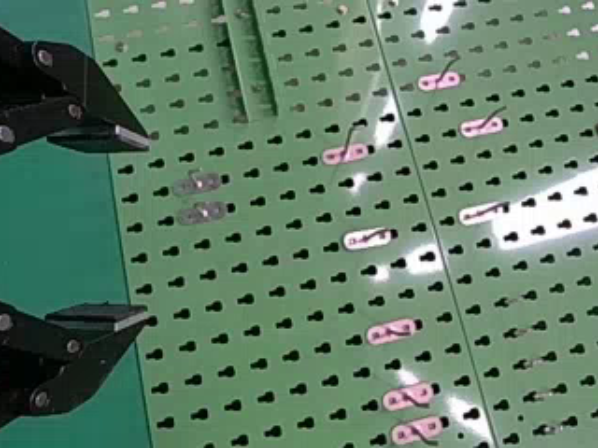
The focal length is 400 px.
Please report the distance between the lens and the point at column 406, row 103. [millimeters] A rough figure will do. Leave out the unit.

688

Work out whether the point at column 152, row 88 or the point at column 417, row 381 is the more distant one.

point at column 152, row 88

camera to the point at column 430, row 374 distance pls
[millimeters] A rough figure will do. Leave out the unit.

595

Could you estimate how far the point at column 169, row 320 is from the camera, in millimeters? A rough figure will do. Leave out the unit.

606

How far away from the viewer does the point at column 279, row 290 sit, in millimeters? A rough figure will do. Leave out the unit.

629

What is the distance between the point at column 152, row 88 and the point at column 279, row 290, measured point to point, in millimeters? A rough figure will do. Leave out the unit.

399

